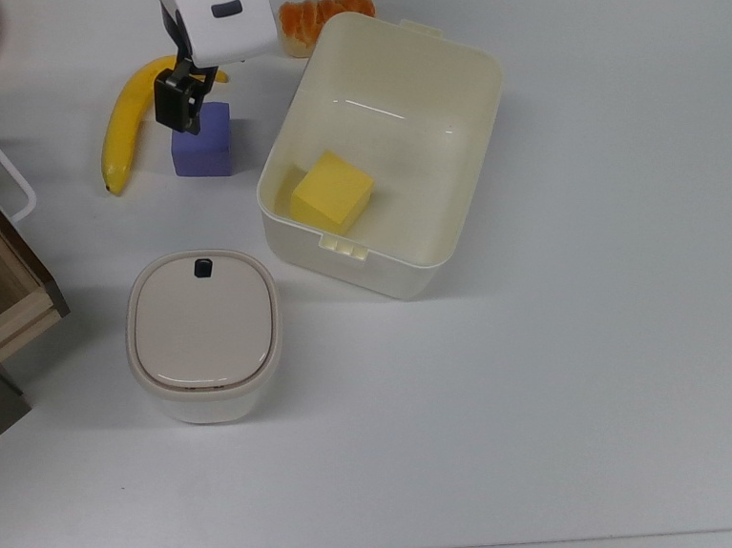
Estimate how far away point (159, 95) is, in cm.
69.9
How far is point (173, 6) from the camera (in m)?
0.612
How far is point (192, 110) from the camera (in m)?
0.734
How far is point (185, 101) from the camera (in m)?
0.702
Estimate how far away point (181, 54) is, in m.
0.695
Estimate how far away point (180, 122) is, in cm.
71.7
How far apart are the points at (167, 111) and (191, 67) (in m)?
0.051
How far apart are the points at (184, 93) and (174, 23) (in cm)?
5.9
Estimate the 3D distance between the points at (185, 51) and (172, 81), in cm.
2.7
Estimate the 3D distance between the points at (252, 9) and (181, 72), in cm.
11.5
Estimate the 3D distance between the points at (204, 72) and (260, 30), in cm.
13.1
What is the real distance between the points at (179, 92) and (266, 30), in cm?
11.5
